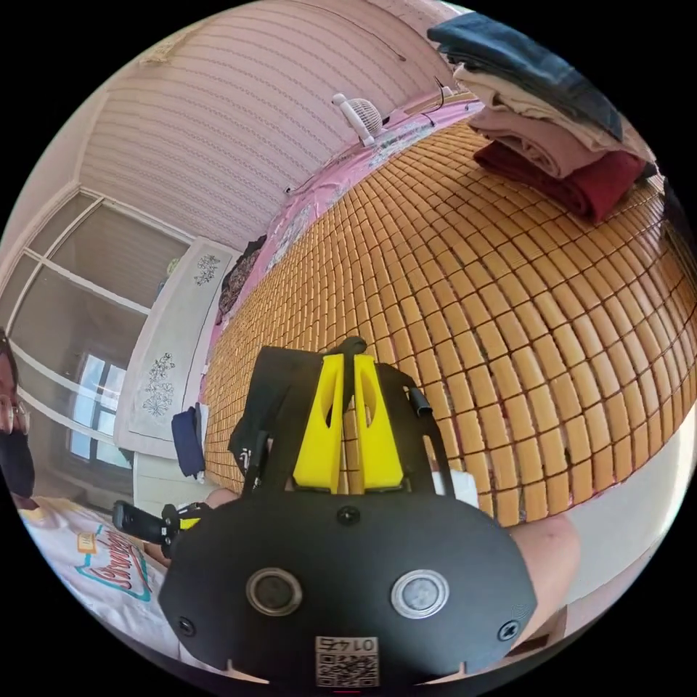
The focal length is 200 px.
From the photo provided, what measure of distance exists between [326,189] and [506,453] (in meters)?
1.104

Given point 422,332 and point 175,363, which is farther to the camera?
point 175,363

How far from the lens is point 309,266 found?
549 mm

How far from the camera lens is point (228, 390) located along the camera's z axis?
0.712 meters

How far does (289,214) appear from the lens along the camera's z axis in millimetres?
1075

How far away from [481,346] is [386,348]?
0.401 feet

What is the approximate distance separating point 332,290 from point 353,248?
10.9 centimetres

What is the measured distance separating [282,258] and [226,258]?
1.351 meters

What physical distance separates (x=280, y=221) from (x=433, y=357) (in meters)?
1.437

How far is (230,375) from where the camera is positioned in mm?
749

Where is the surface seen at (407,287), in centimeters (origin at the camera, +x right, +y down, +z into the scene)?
(8.4, -9.9, 27.9)

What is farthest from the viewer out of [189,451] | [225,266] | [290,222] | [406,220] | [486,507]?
[225,266]

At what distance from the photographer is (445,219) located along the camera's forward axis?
0.267 meters

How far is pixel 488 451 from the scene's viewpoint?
15.6 cm

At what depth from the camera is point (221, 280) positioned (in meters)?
1.544

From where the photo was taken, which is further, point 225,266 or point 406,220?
point 225,266

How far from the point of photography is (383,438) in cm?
7.0

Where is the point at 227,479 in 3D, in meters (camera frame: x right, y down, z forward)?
(-0.389, 0.393, 0.510)

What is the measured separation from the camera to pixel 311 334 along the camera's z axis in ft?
1.383

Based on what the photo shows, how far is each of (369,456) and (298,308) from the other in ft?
1.618

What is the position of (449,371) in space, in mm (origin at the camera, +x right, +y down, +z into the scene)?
(110, 17, 208)

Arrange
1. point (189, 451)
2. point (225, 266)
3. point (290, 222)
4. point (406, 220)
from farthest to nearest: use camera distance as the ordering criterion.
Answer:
point (225, 266) → point (290, 222) → point (189, 451) → point (406, 220)

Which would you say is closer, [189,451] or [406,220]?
[406,220]
